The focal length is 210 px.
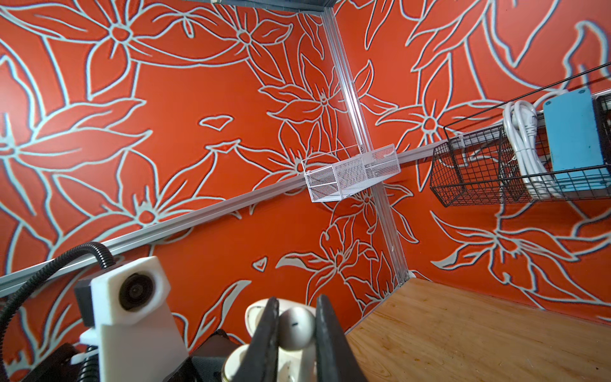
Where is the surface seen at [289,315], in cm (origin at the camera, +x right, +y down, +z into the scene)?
(-0.4, 4.7, 8.2)

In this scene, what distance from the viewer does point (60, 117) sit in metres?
0.423

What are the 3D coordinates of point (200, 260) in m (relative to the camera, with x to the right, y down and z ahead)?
(-0.231, 0.167, 0.504)

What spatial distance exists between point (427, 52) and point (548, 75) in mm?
245

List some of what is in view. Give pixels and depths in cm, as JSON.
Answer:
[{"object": "white earbud", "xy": [295, 327], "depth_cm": 7.9}]

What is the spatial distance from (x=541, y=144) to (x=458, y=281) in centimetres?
41.7

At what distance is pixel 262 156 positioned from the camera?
2.015 feet

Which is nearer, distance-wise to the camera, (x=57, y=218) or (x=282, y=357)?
(x=282, y=357)

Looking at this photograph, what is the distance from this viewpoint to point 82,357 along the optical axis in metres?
0.138

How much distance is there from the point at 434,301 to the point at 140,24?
102.1cm

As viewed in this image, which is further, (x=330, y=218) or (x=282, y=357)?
(x=330, y=218)

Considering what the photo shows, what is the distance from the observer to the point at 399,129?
2.228 feet

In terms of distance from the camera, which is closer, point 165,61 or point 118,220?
point 118,220

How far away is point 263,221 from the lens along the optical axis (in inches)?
23.20

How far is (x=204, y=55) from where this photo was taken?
572mm

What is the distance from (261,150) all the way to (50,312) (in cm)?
51.1

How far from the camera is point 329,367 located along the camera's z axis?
5.8 cm

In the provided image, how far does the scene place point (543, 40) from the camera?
395 millimetres
